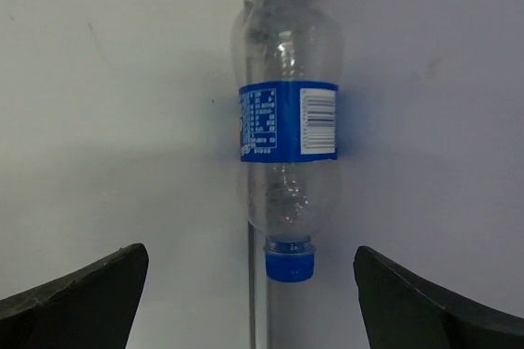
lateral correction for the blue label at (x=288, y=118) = right
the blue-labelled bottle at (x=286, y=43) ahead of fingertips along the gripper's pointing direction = 3.9 in
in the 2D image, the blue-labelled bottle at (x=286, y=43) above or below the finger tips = above
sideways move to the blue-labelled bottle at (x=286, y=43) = 0.7 in right
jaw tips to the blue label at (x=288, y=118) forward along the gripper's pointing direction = 2.8 in
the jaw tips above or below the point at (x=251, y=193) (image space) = below
